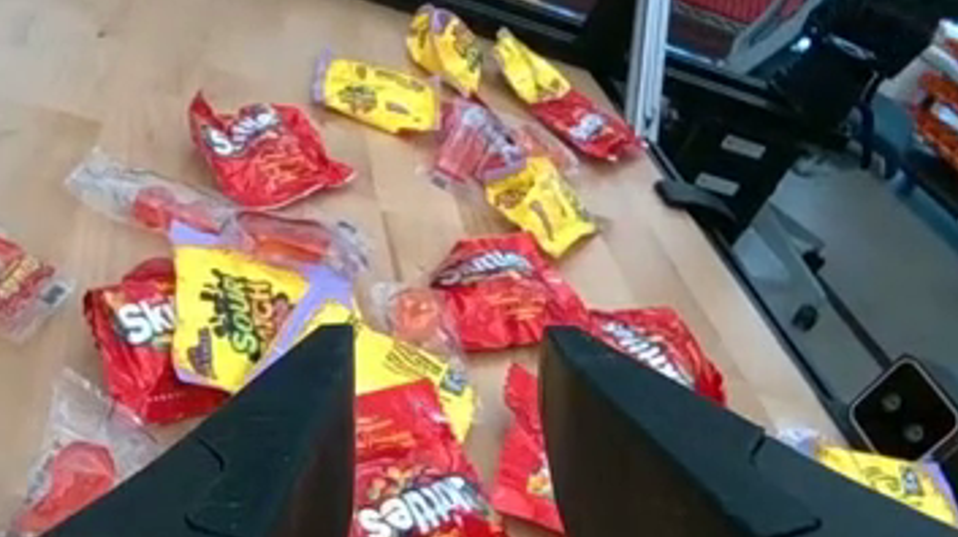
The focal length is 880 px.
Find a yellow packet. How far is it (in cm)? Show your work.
Pixel: (533, 199)
Endpoints: (513, 170), (567, 248)
Span in the image = √((567 − 513)² + (248 − 170)²) = 95 px
Real span ≈ 5.2 cm
Distance from the camera = focal length × real span ÷ span in the image = 880 × 5.2 ÷ 95 = 48.2 cm
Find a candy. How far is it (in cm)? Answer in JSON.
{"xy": [261, 147], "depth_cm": 42.6}
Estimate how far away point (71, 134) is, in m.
0.399
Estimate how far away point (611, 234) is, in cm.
51.9
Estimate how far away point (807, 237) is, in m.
2.925
